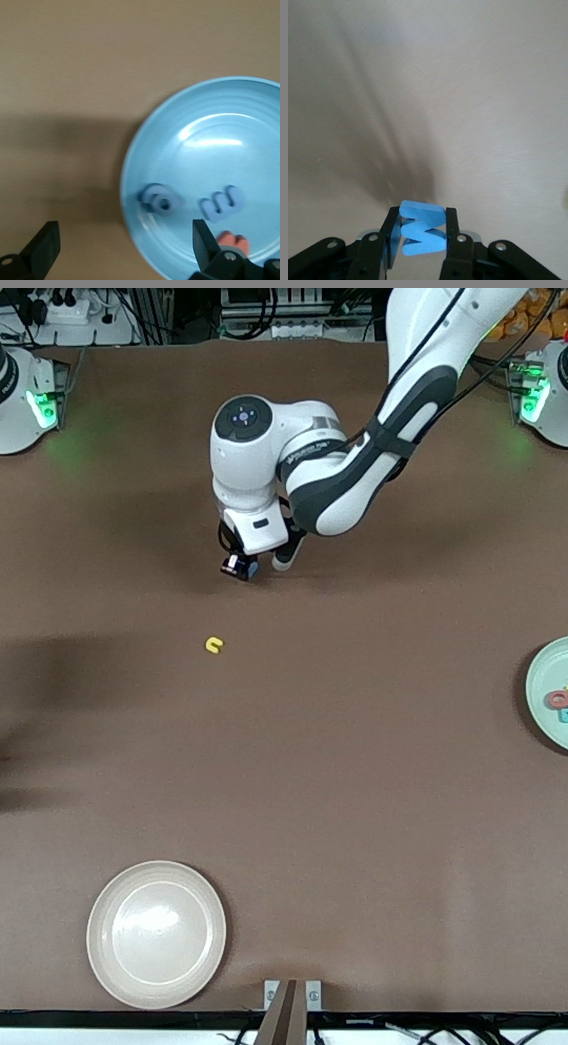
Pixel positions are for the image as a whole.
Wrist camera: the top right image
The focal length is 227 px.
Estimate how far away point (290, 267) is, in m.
0.09
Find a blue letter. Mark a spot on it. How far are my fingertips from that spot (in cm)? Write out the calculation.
Where the fingertips would meet: pixel (423, 227), depth ~ 16.4 cm
Blue letter: pixel (421, 229), depth ~ 15.0 cm
Forward = object depth - fingertip depth = 15.0 - 16.4 = -1.4 cm
Right of the fingertips ~ 0.0 cm
Down from the fingertips ~ -0.4 cm
Total distance = sqrt(forward**2 + right**2 + down**2) = sqrt((-1.4)**2 + 0.0**2 + (-0.4)**2) = 1.5 cm
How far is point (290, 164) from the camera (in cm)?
17.1
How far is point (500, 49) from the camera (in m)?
0.16
